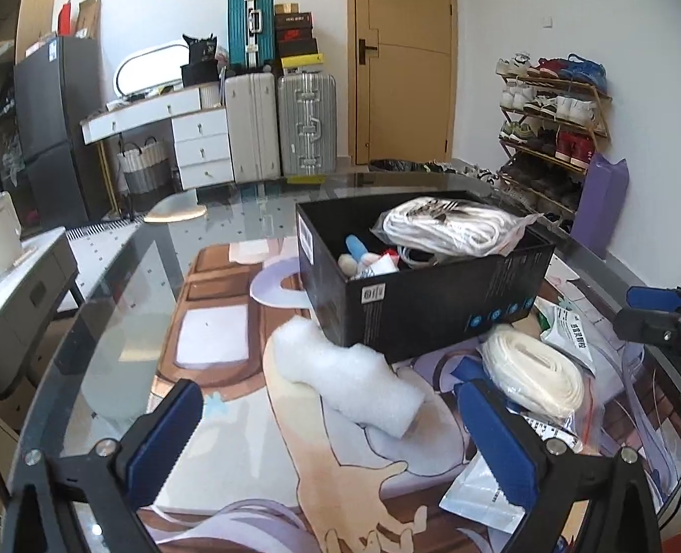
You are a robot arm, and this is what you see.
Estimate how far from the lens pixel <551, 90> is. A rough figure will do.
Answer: Pixel <551, 90> appears at a camera distance of 108 centimeters.
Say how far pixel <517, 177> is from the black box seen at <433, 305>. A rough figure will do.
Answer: The estimated distance from the black box seen at <433, 305> to pixel <517, 177> is 174 centimeters.
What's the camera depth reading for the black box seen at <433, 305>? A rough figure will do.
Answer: The z-distance from the camera to the black box seen at <433, 305> is 18 centimeters.
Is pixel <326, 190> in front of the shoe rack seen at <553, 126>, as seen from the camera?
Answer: yes
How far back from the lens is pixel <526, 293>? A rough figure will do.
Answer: Pixel <526, 293> is at a depth of 21 centimeters.
